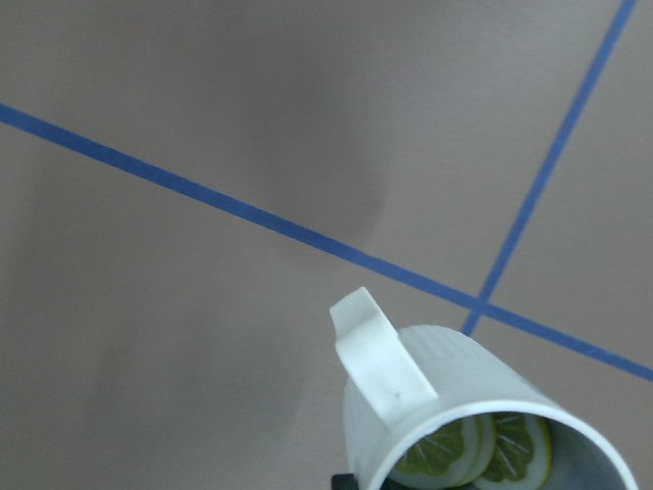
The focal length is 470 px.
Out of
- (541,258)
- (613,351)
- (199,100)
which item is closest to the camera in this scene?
(199,100)

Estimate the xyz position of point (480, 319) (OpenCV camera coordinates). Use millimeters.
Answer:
(115, 54, 357)

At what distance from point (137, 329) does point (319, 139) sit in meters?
0.174

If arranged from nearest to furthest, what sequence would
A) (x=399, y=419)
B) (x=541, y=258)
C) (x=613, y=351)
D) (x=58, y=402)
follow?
(x=399, y=419) → (x=58, y=402) → (x=541, y=258) → (x=613, y=351)

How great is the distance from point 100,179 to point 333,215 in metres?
0.148

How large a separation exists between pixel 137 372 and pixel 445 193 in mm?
244

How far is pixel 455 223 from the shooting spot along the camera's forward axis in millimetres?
337

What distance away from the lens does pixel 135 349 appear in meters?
0.319

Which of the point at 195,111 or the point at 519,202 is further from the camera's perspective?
the point at 519,202

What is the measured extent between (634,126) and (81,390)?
431mm

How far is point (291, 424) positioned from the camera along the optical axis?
1.148 feet

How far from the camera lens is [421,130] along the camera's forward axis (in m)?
0.319

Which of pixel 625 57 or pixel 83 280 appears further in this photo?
pixel 625 57

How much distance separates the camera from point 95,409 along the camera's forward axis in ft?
1.061

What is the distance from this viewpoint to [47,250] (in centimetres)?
29.6

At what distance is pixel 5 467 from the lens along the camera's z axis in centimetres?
32.2

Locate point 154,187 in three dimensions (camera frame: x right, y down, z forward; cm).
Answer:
(-10.8, -3.8, 29.9)

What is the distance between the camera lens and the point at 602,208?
1.161ft

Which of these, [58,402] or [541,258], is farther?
[541,258]

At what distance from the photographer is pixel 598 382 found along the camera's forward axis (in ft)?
1.271

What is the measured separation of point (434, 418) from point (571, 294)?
11.06 inches

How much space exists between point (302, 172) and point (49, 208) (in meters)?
0.158

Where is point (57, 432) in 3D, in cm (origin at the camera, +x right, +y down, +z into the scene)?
(-18.4, 12.6, 32.2)
